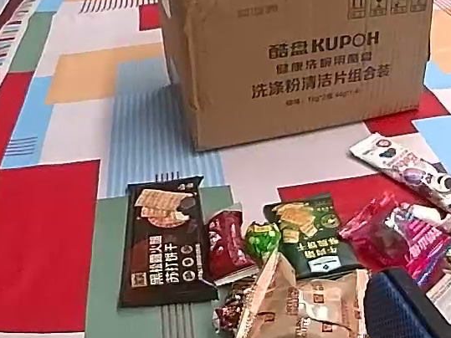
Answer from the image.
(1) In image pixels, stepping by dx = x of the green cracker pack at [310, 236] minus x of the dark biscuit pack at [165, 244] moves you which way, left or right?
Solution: right
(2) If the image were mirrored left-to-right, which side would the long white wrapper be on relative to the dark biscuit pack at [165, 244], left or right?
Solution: left
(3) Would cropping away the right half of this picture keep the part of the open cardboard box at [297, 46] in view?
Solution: no
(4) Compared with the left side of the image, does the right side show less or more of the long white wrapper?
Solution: more
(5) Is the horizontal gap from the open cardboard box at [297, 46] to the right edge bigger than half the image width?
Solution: no
